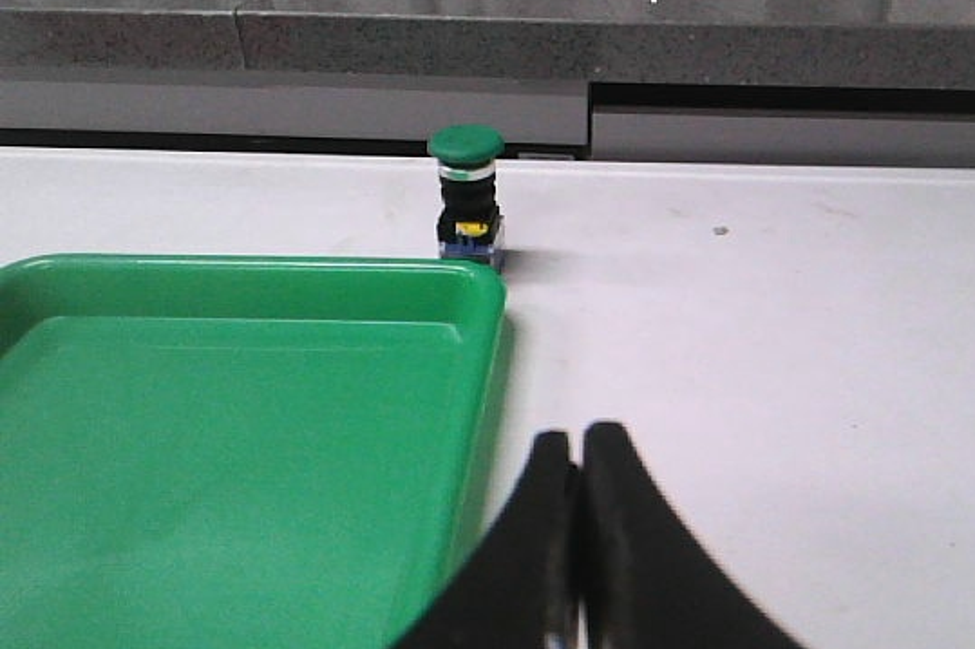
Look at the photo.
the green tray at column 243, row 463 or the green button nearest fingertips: The green tray
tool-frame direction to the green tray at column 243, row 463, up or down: Down
